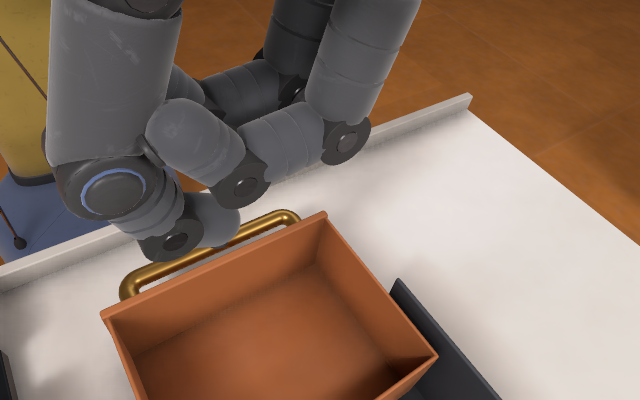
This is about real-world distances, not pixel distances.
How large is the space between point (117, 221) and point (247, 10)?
2.67 meters

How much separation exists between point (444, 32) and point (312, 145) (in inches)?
110.73

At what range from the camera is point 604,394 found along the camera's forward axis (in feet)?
1.37

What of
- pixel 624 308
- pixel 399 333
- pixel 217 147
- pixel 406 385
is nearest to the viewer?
pixel 217 147

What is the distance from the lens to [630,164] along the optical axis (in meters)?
2.04

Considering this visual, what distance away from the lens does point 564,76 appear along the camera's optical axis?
8.179ft

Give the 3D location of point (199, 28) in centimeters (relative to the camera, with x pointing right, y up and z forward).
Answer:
(-65.3, 92.9, 235.0)

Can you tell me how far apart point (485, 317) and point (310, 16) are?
40.0 cm

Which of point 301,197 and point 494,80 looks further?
point 494,80

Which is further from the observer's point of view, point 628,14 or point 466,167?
point 628,14

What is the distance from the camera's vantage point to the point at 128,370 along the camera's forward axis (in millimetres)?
295

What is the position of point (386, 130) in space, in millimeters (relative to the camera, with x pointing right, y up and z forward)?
(92, 96, 601)

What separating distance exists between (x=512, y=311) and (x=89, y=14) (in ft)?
1.57

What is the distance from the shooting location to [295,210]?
0.52 m

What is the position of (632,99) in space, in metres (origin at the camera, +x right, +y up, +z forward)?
(1.743, 0.561, 2.420)

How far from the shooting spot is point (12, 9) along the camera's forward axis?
3.138ft

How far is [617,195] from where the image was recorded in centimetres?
188.5

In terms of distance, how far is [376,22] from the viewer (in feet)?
0.42

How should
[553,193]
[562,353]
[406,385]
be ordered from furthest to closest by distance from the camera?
[553,193]
[562,353]
[406,385]

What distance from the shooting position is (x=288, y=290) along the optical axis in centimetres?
43.7

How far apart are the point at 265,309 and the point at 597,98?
8.538 feet

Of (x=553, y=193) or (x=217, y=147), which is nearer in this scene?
(x=217, y=147)

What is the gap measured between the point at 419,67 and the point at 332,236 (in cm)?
217.1
